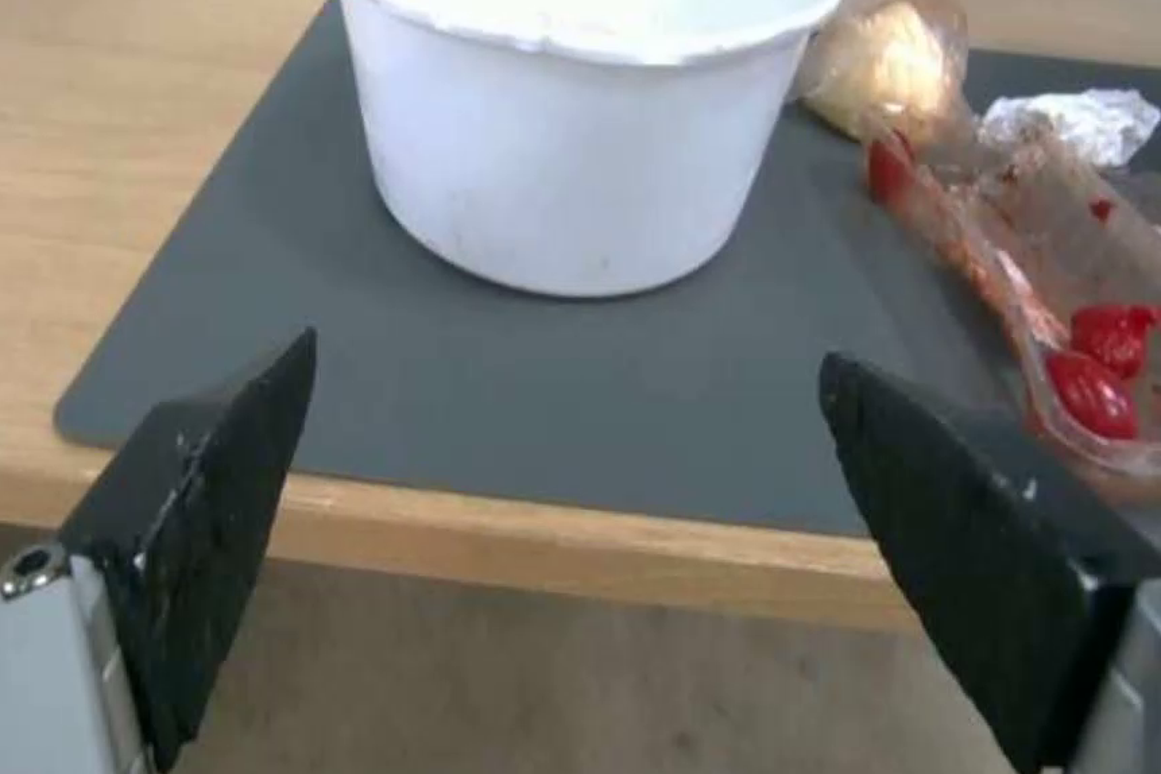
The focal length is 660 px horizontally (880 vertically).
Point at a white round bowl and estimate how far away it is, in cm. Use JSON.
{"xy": [576, 50], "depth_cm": 20.2}
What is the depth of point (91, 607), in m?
0.071
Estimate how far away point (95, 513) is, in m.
0.080
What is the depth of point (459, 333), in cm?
25.9
